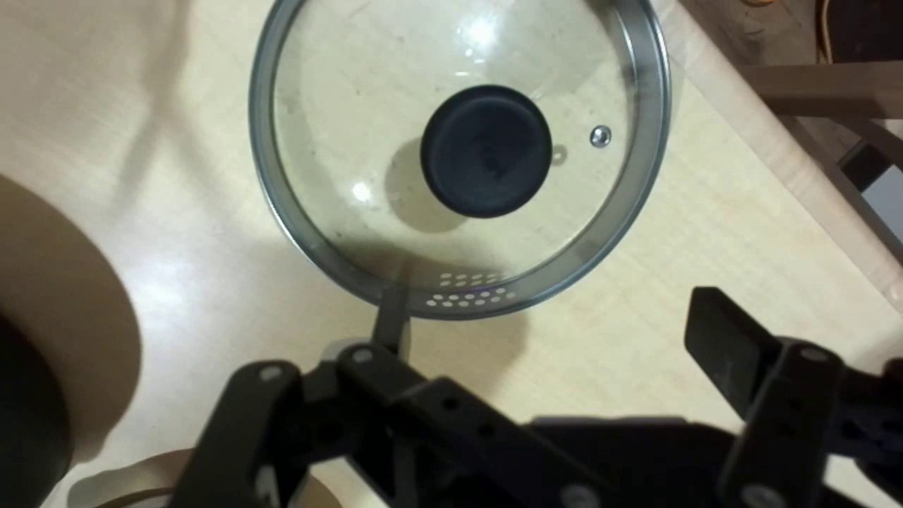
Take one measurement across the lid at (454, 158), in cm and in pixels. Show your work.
Actual span ≈ 21.8 cm
Endpoints: (256, 158), (659, 158)
Span in the image = 659 − 256 = 403 px
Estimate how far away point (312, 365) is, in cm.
33.4
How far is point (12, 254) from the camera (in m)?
0.284
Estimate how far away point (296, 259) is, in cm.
30.6
